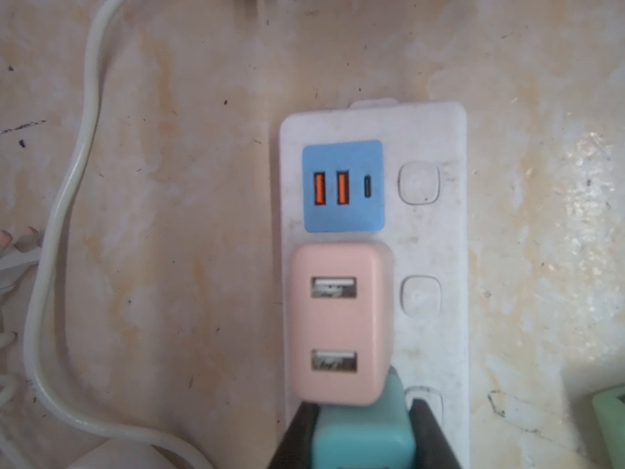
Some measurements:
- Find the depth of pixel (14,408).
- 22.9 cm
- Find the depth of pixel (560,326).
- 12.2 cm
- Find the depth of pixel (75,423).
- 17.7 cm
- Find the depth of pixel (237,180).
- 17.6 cm
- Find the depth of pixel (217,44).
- 18.0 cm
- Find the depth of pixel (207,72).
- 18.2 cm
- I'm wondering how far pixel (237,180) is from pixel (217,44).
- 7.0 cm
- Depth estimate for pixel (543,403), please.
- 12.4 cm
